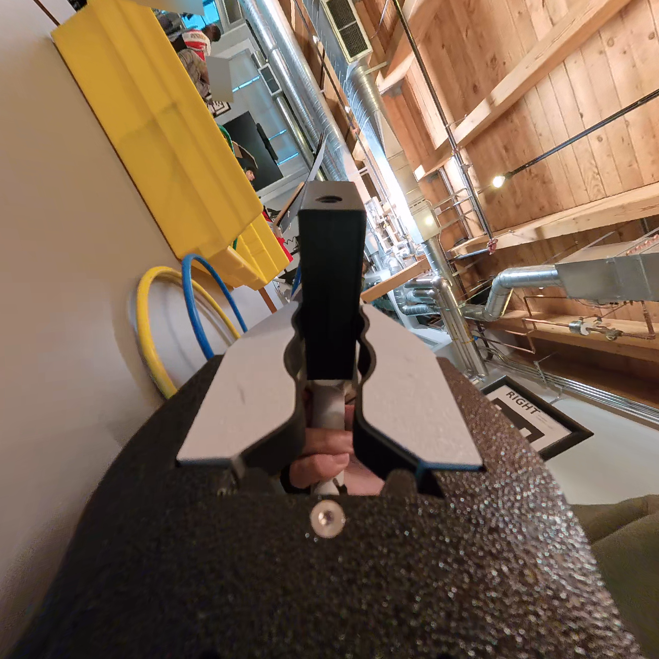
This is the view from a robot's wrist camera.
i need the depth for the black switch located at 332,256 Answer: About 107 mm from the camera.
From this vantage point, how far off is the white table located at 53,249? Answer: That's 133 mm.
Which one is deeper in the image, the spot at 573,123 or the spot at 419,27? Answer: The spot at 419,27 is the more distant one.
